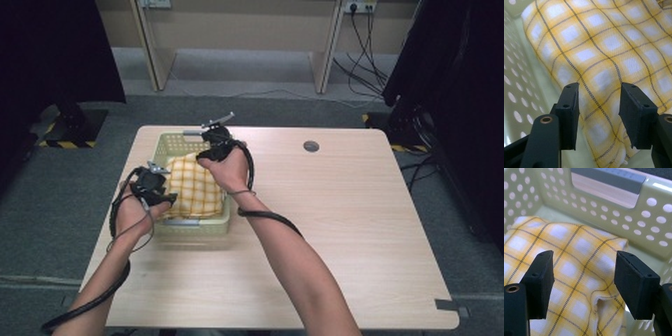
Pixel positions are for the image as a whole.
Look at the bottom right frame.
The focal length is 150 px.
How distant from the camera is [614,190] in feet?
0.79

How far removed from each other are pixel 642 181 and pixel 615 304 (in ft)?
0.36

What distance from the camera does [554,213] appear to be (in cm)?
22.9

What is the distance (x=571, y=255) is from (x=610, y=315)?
6.5 cm

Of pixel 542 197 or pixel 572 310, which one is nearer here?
pixel 572 310

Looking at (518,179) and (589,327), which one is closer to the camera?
(589,327)

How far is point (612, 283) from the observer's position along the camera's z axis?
0.13 m

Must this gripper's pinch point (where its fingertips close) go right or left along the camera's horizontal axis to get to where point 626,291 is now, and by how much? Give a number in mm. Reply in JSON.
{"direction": "right", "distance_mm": 26}

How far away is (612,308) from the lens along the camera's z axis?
13.3cm

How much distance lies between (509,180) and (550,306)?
151mm

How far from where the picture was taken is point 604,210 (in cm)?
18.5

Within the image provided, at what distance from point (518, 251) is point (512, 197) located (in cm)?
8.4

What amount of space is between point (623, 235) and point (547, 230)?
0.326 ft

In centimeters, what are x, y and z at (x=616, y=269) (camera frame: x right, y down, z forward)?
(1.8, 1.2, 10.3)

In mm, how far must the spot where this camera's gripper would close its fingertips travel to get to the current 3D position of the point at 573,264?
42

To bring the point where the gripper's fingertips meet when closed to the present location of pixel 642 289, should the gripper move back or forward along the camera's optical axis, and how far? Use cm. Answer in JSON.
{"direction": "back", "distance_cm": 3.8}

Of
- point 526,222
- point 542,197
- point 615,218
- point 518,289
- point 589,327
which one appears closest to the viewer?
point 518,289

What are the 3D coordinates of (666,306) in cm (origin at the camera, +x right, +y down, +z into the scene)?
(3.1, 2.2, 6.5)

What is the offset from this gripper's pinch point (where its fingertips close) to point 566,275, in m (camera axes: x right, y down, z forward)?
(-0.018, 0.017, 0.040)

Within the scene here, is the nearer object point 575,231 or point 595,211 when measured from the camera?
point 575,231

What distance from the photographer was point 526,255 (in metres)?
0.14

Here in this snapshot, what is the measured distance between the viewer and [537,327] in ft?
0.44

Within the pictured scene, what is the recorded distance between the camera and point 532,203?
0.712ft

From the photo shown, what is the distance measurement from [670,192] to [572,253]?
0.10 m

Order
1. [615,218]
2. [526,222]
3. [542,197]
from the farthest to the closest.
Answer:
[542,197] → [615,218] → [526,222]

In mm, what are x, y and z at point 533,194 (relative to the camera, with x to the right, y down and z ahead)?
(-79, -83, 211)

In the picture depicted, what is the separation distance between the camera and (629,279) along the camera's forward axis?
0.09 metres
